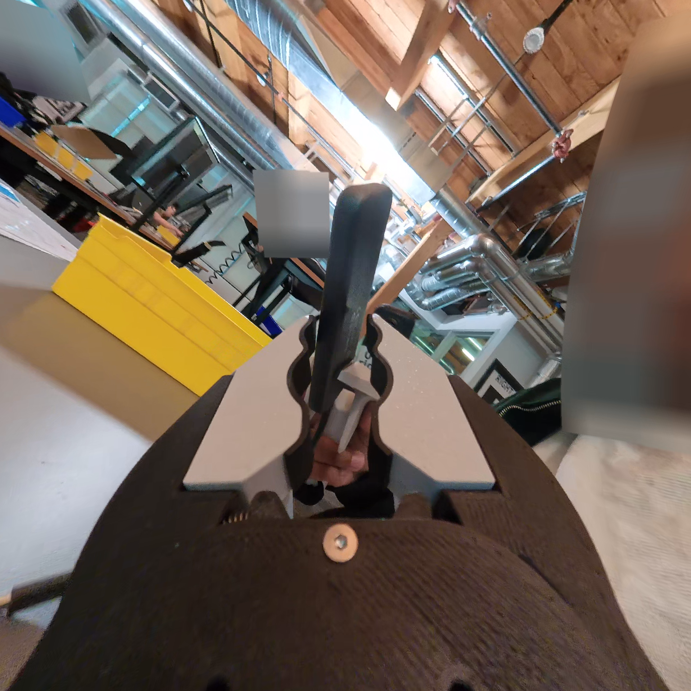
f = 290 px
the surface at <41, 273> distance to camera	34.7 centimetres.
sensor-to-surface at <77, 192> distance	210.3 centimetres.
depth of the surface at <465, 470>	6.6 centimetres.
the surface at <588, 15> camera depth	174.5 centimetres.
